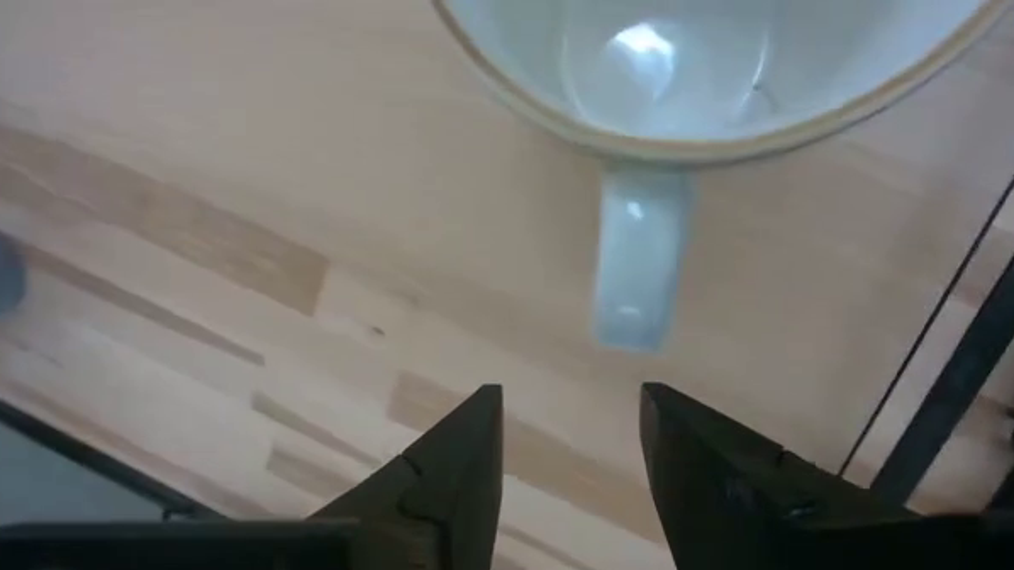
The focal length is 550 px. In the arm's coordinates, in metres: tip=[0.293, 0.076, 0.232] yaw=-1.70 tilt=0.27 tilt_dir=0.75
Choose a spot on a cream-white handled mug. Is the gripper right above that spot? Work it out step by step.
Cream-white handled mug: at (677, 83)
Going straight down, the gripper lands at: (618, 265)
Error right in the image ~ 0.031 m
Error up in the image ~ 0.106 m
Image right, in the arm's axes = (cos(yaw), sin(yaw)) = (cos(-1.70), sin(-1.70)) = (-0.129, -0.992)
Image up, in the arm's axes = (-sin(yaw), cos(yaw)) = (0.992, -0.129)
Move = error right * image right + error up * image up = 0.031 * (-0.129, -0.992) + 0.106 * (0.992, -0.129) = (0.101, -0.044) m
New position = tip + move = (0.293, 0.076) + (0.101, -0.044) = (0.394, 0.032) m
Length of the move = sqrt(0.101**2 + (-0.044)**2) = 0.110 m
Lined up (within 0.02 m)? 0.110 >= 0.02, so no
